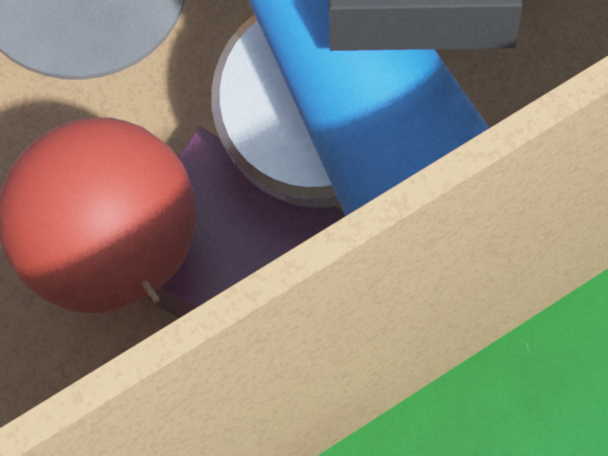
The spot at pixel (213, 179) is how far from the spot at pixel (110, 402)?
[A] 406 mm [B] 144 mm [C] 242 mm
Answer: C
Checking: how far is the spot at pixel (213, 179) from my camera right now?
[A] 1397 mm [B] 757 mm
Answer: B
If you measured straight from the spot at pixel (58, 213) to the spot at pixel (260, 383) with a ruler, what would you get?
[A] 117 mm [B] 73 mm
Answer: A
